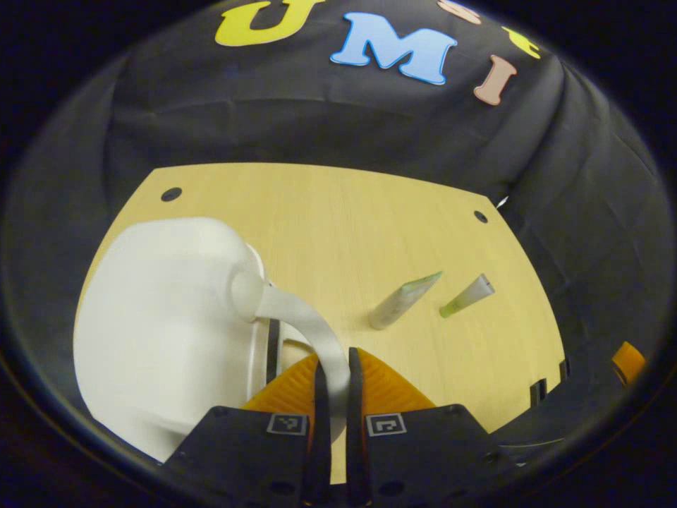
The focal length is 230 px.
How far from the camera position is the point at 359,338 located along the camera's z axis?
30.1cm

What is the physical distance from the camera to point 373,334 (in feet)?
1.012

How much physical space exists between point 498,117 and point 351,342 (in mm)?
956

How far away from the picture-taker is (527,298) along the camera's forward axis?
1.295 ft

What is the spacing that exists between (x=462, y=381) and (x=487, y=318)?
0.513ft

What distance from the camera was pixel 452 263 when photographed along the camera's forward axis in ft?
1.442

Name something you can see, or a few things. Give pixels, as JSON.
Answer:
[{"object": "white suitcase", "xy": [164, 324]}, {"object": "wooden table", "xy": [354, 226]}]

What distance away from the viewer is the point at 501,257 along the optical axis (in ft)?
1.554

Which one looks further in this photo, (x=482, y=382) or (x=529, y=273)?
(x=529, y=273)

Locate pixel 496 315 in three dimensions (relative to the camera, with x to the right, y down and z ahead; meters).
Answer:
(0.319, 0.140, 0.359)

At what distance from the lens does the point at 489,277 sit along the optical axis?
428mm

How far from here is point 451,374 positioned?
0.271 m

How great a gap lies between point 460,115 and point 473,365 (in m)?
0.881

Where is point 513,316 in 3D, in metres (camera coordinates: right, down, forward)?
(0.379, 0.151, 0.361)

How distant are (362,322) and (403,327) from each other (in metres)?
0.065

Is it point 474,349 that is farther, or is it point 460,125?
point 460,125

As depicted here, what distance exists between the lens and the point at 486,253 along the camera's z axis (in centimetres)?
47.8

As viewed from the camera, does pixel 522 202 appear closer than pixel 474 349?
No
